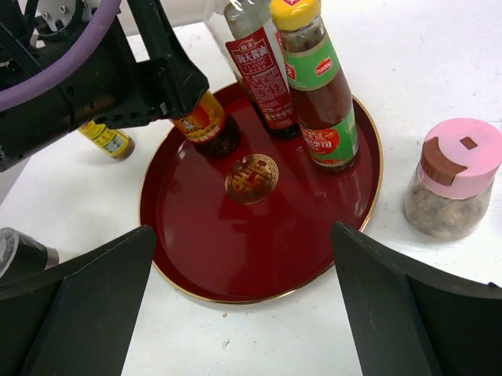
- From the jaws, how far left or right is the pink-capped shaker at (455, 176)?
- The lateral move that lines the hand up with the pink-capped shaker at (455, 176) is 0.134m to the right.
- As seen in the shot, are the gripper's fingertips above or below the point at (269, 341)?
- The gripper's fingertips appear above the point at (269, 341) in the shot.
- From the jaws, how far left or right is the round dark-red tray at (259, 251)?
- The lateral move that lines the hand up with the round dark-red tray at (259, 251) is 0.013m to the right.
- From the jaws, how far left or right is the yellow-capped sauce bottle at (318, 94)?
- The lateral move that lines the hand up with the yellow-capped sauce bottle at (318, 94) is 0.057m to the right.
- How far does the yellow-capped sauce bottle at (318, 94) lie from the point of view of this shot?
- From the look of it, the yellow-capped sauce bottle at (318, 94) is 0.241m from the camera.
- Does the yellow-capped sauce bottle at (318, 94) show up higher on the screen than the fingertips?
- Yes.
